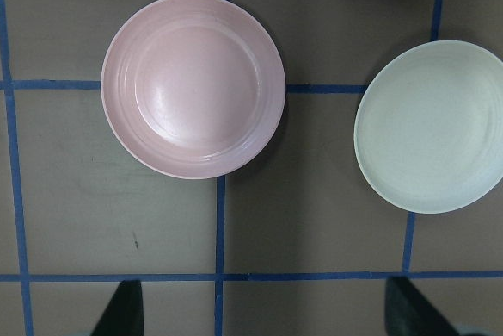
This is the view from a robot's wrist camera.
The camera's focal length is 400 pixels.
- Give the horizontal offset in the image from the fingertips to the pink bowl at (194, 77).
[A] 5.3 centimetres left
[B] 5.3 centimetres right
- A
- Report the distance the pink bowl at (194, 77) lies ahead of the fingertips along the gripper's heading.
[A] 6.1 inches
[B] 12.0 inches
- B
